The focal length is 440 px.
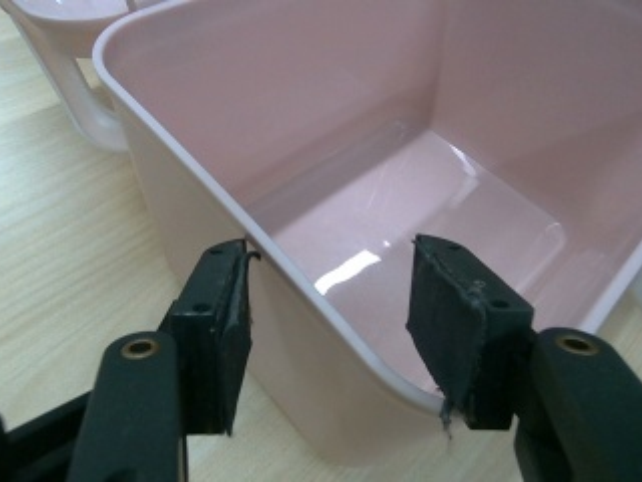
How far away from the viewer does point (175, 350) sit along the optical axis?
6.5cm

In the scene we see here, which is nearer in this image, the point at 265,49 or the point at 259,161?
the point at 265,49

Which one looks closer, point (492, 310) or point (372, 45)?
point (492, 310)

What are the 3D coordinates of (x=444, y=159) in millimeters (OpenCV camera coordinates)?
(84, -56, 304)

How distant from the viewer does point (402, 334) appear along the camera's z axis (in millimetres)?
227

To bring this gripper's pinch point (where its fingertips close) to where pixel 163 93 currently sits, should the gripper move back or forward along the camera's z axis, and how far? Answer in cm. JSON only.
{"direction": "forward", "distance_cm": 5.5}

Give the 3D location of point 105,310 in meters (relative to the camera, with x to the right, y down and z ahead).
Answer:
(-0.109, 0.035, 0.214)

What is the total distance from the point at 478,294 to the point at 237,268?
4.6 centimetres

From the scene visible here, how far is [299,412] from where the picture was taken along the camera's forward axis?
6.66 inches

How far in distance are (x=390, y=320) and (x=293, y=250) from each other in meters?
0.065

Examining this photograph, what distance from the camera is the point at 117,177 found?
0.262 metres

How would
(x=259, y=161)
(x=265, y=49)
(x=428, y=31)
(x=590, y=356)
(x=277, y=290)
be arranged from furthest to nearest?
(x=428, y=31) > (x=259, y=161) > (x=265, y=49) > (x=277, y=290) > (x=590, y=356)

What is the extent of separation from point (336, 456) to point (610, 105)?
0.696ft

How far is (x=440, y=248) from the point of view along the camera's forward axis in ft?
0.305

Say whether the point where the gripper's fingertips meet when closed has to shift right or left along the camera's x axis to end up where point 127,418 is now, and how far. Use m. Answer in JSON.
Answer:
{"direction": "left", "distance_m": 0.027}

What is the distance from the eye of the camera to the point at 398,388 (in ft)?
0.257

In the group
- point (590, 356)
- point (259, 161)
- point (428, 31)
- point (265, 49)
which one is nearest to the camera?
point (590, 356)

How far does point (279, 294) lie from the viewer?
97mm

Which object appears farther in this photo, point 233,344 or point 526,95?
point 526,95

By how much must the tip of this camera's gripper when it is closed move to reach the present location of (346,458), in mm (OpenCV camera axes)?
(6, 72, 45)

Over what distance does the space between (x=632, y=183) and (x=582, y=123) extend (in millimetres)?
41

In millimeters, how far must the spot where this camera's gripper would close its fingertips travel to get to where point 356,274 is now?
131

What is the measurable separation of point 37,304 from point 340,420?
175mm

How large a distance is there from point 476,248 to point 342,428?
0.171 metres

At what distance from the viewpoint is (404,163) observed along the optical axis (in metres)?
0.297

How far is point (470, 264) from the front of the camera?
0.087m

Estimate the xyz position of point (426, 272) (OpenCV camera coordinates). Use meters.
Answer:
(0.022, 0.006, 0.091)
